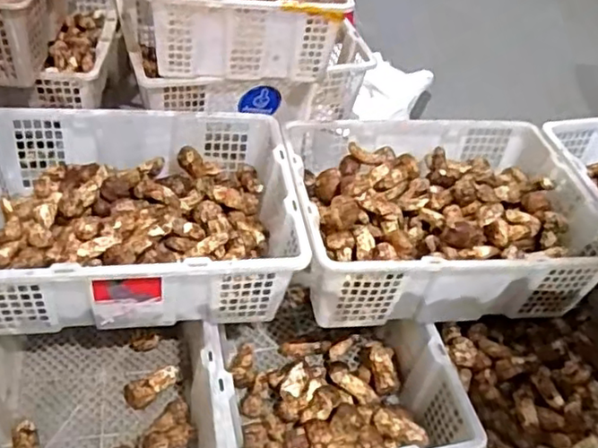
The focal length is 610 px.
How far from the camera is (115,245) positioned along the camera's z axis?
2.896ft

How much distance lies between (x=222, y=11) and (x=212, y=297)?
461mm

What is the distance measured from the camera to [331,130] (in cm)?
108.4

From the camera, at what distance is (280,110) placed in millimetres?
1263

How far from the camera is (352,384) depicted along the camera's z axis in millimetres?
1024

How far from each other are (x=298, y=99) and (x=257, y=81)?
13.6cm

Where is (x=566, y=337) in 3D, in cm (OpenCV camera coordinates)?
(45.2, 19.2, 106.5)

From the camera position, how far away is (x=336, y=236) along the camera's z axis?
1.00 m

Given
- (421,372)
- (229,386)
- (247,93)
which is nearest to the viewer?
(229,386)

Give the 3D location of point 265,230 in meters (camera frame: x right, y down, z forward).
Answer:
(-0.055, 0.011, 1.011)

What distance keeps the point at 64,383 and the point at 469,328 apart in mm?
681

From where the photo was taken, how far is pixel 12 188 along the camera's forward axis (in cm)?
101.0

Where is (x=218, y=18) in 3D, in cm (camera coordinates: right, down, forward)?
(-13.1, -33.4, 99.0)

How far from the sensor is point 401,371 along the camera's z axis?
3.517 ft

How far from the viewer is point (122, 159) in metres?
1.04

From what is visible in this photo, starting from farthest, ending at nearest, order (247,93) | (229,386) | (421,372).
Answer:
(247,93)
(421,372)
(229,386)

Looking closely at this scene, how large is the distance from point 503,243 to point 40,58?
0.81 metres

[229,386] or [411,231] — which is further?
[411,231]

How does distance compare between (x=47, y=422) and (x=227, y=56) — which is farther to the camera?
(x=227, y=56)

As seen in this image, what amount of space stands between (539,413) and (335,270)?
41.1cm

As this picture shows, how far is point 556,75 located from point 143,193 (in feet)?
5.53

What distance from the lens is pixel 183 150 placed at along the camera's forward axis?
1.00 meters
